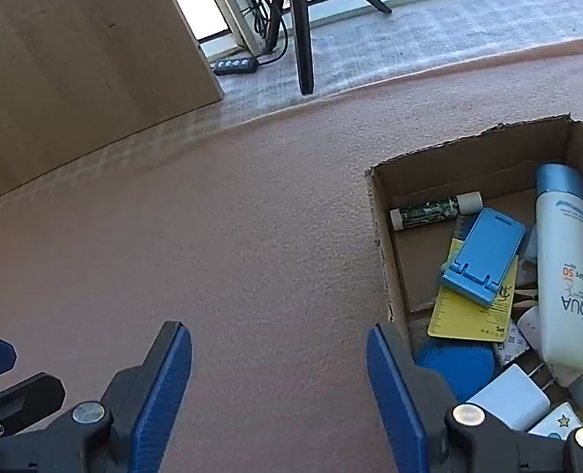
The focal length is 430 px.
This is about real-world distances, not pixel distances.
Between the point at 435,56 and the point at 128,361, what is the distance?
1.461 feet

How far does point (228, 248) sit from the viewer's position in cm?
37.2

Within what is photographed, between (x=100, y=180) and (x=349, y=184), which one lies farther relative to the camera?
(x=100, y=180)

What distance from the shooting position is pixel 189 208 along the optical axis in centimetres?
41.9

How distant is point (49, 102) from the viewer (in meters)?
0.50

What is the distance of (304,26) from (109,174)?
1.005ft

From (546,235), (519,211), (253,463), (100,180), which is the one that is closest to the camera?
(546,235)

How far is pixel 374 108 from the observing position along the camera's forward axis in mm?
410

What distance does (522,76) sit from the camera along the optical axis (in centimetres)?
36.9

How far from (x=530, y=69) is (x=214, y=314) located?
39.4 cm

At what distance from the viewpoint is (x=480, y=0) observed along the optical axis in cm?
47.5

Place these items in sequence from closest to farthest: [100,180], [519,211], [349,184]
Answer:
[519,211] < [349,184] < [100,180]

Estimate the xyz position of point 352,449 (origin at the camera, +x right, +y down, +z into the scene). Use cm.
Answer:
(3.9, 13.6, 24.5)

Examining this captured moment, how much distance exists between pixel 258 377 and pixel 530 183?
25.3 centimetres

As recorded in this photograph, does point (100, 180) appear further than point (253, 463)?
Yes

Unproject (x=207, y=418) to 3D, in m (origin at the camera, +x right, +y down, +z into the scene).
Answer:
(-0.061, 0.134, 0.288)

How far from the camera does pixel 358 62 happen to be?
470mm

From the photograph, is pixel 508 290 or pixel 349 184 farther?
pixel 349 184

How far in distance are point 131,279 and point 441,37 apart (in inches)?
17.45

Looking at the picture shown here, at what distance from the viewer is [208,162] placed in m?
0.45

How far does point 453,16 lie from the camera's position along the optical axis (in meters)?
0.47

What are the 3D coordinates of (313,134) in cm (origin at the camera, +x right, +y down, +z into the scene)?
(2.2, -10.2, 41.8)

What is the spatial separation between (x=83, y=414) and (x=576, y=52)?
0.52m
